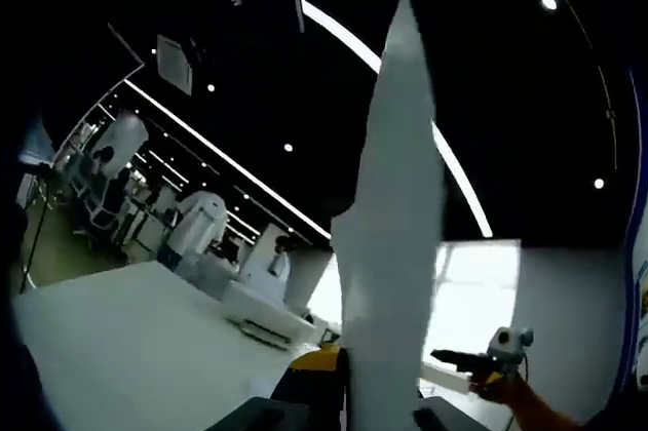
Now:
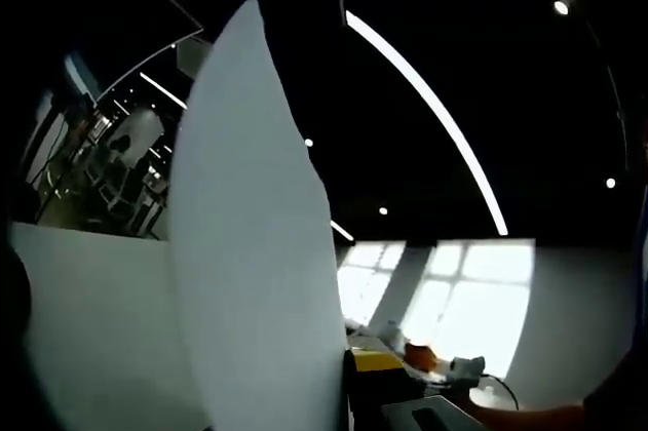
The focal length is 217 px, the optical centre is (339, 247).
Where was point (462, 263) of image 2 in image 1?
[446, 266]
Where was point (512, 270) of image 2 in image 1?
[498, 272]
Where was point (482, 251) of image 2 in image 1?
[465, 254]
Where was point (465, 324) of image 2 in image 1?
[450, 327]
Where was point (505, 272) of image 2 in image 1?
[491, 274]
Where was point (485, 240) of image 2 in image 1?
[468, 242]
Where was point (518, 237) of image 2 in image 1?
[503, 238]
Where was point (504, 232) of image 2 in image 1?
[489, 234]
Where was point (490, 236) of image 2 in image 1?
[473, 238]
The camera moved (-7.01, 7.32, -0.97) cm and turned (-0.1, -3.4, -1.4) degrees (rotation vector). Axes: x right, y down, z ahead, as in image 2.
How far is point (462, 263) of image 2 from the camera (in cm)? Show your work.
Match in image 1: (446, 266)
Lens distortion: too large to triangulate
Depth ≈ 276.4 cm
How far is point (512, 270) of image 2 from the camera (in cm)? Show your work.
Match in image 1: (498, 272)
Lens distortion: too large to triangulate
Depth ≈ 205.2 cm
